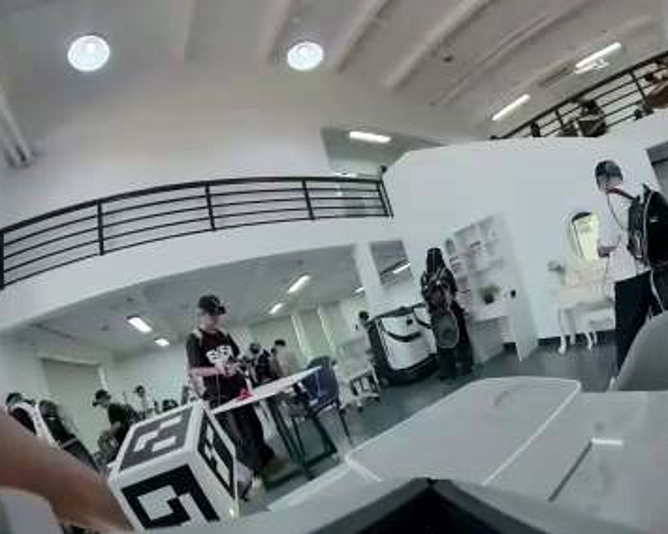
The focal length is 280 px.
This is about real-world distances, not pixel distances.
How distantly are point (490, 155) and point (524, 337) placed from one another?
236.7 cm

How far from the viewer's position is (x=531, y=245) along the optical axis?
112.36 inches

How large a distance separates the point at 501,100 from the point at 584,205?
4.34 metres

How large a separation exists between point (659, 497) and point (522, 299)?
353.9 centimetres

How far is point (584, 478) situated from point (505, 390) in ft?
0.52

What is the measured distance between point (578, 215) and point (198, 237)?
4703 millimetres

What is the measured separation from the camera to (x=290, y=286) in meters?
5.39

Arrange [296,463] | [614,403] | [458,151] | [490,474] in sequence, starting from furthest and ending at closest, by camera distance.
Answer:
1. [458,151]
2. [296,463]
3. [614,403]
4. [490,474]

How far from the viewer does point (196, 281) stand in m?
4.24

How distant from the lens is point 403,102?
5986 millimetres

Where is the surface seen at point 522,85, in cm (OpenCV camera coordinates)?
(347.3, -405.5, 481.6)

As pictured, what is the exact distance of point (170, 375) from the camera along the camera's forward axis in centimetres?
530.5

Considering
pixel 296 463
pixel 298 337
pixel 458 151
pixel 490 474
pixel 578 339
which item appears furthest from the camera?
pixel 298 337

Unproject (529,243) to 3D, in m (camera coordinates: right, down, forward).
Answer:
(2.253, -0.390, 2.878)

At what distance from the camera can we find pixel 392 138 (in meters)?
5.79

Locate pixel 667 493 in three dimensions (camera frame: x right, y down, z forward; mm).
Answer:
(272, 185, 78)

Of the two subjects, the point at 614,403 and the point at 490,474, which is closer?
the point at 490,474

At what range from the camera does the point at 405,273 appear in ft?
17.47

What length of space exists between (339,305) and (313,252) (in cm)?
180.2

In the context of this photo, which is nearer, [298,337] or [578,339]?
[578,339]

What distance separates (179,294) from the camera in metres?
4.40

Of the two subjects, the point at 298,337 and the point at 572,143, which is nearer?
the point at 572,143

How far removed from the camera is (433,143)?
6.01 m
